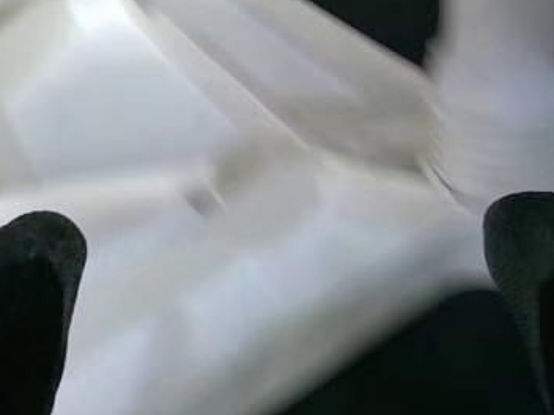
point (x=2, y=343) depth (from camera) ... 7.0 cm
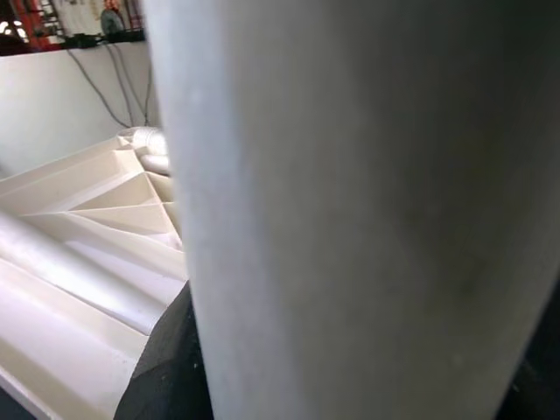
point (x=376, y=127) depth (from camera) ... 5.1 cm
